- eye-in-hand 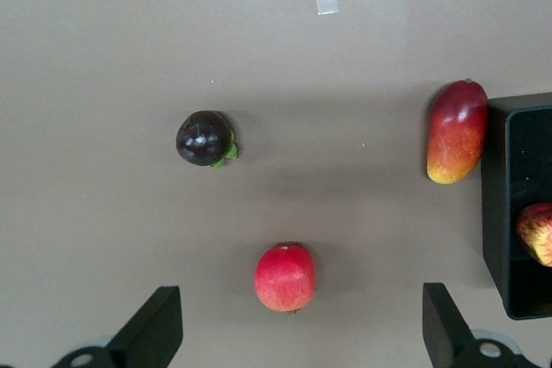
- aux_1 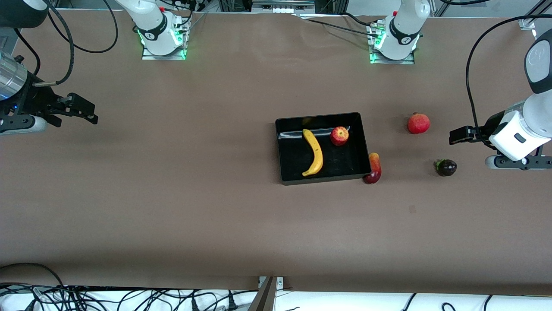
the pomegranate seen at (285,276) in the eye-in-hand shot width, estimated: 75 mm
